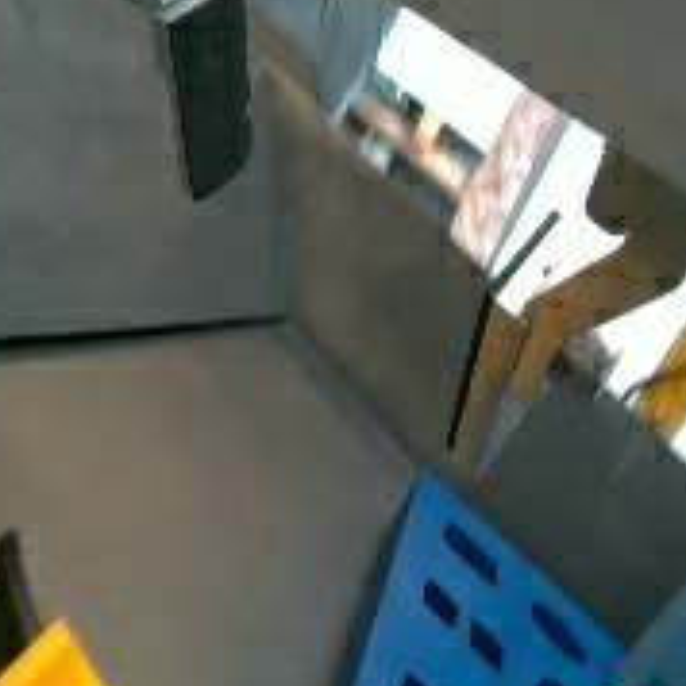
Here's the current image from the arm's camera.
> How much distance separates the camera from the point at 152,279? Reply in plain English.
477 mm or so.
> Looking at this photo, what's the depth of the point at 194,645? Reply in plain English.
About 303 mm.
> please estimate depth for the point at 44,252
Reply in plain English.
Around 397 mm.
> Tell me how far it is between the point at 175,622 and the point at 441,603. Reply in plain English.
It comes to 163 mm.
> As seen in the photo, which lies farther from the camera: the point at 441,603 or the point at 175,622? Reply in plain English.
The point at 441,603 is farther.
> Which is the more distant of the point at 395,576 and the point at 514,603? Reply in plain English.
Looks like the point at 514,603.
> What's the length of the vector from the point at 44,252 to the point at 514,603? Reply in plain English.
approx 364 mm
